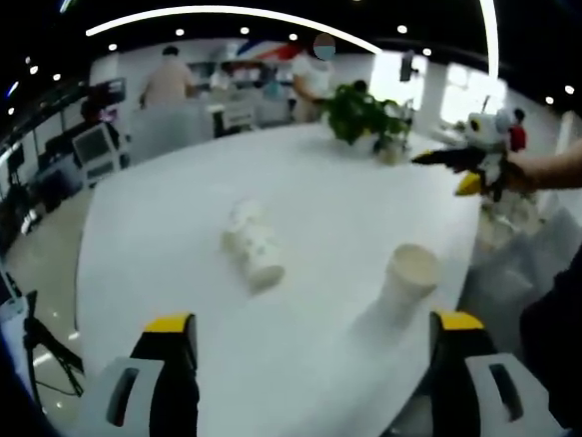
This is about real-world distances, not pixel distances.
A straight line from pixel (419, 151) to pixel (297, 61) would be 114.4 cm long.
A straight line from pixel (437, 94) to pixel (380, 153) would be 488.7 cm long.
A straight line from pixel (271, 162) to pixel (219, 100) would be 293.1 cm long.
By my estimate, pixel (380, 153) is 84.3 cm from the camera.
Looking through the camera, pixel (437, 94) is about 352.9 cm away.
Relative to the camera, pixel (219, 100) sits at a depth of 289.2 cm.
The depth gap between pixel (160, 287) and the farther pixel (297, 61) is 104.7 cm.
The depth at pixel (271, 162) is 75.4 cm.
